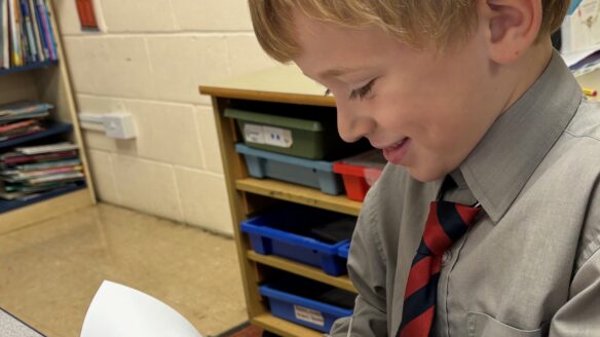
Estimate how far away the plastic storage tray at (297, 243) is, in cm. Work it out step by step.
Opposite edges: (241, 222), (349, 252)
Real span ≈ 29.7 cm
Apparent span = √((349 − 241)² + (252 − 222)²) = 112 px
Focal length ≈ 780 px
Depth = focal length × real span / apparent span = 780 × 29.7 / 112 = 206.8 cm
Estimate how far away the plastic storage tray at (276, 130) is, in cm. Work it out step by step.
Opposite edges: (236, 129), (344, 145)
Real span ≈ 26.3 cm
Apparent span = √((344 − 236)² + (145 − 129)²) = 109 px
Depth = focal length × real span / apparent span = 780 × 26.3 / 109 = 188.2 cm
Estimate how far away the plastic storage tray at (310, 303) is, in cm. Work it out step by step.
Opposite edges: (259, 285), (350, 316)
Real span ≈ 26.2 cm
Apparent span = √((350 − 259)² + (316 − 285)²) = 96 px
Depth = focal length × real span / apparent span = 780 × 26.2 / 96 = 212.9 cm
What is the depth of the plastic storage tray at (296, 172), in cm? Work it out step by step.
Opposite edges: (242, 159), (340, 181)
Real span ≈ 25.2 cm
Apparent span = √((340 − 242)² + (181 − 159)²) = 100 px
Depth = focal length × real span / apparent span = 780 × 25.2 / 100 = 196.6 cm
